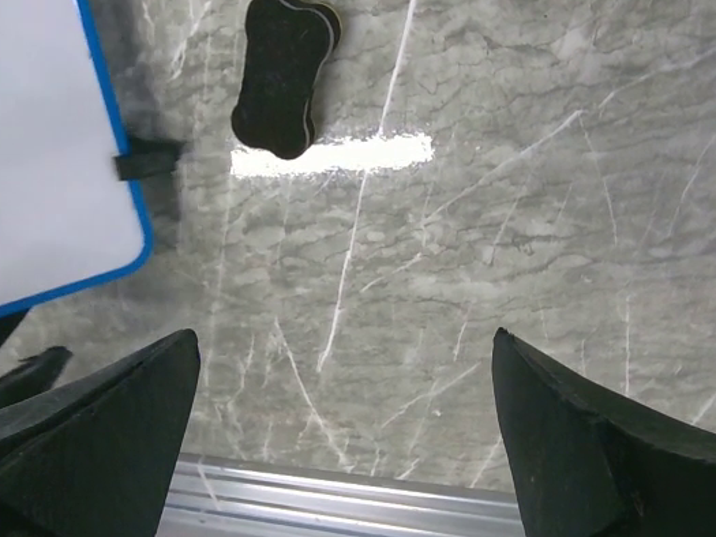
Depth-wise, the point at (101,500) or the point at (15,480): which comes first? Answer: the point at (15,480)
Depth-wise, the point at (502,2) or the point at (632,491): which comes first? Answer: the point at (632,491)
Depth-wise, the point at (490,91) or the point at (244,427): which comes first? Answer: the point at (490,91)
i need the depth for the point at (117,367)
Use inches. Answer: 4.4 inches
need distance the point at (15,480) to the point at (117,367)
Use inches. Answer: 1.7 inches
